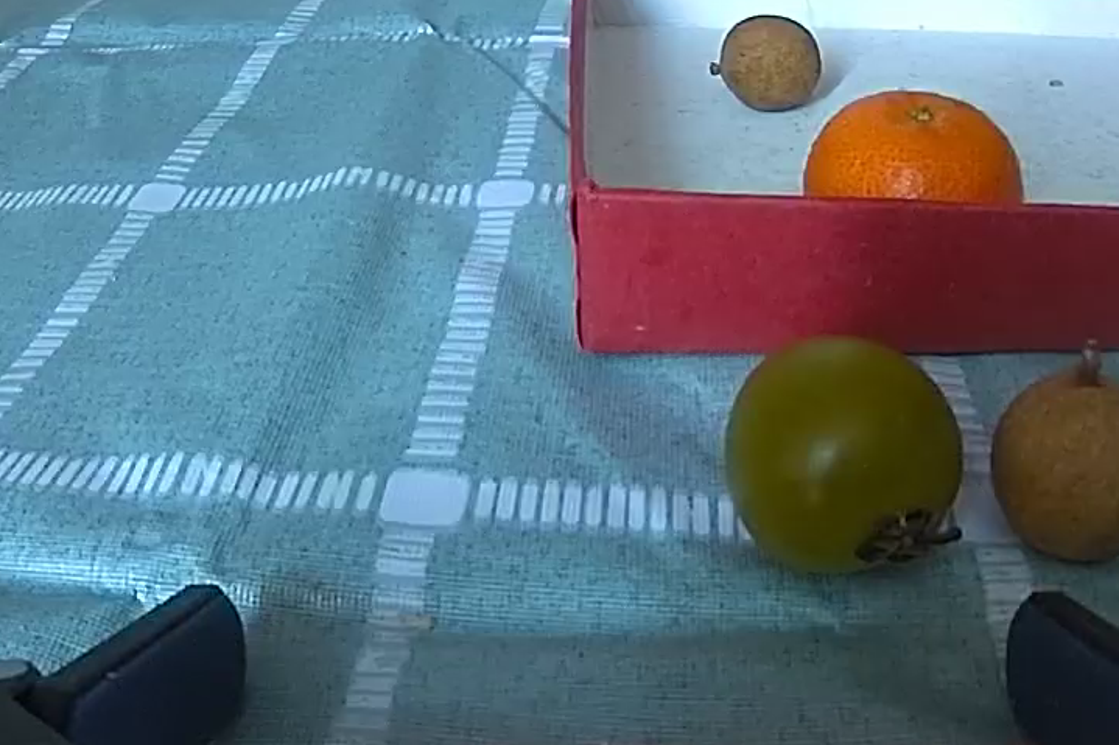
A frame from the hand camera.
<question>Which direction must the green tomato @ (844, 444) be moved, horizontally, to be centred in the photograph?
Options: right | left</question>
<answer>left</answer>
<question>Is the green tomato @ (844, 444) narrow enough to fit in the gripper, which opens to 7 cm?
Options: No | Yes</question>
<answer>Yes</answer>
